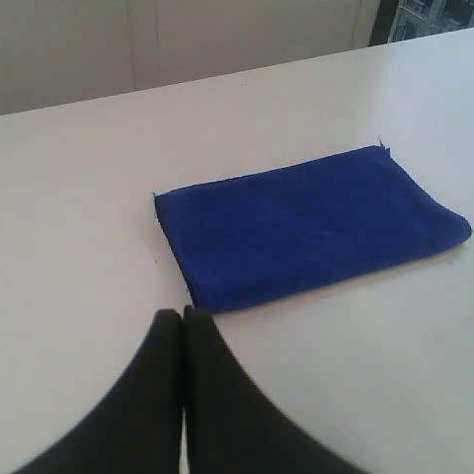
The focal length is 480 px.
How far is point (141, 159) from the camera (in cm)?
62.1
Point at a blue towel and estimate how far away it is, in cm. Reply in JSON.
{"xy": [310, 223], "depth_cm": 50.8}
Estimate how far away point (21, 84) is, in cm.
91.6
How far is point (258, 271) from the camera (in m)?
0.46
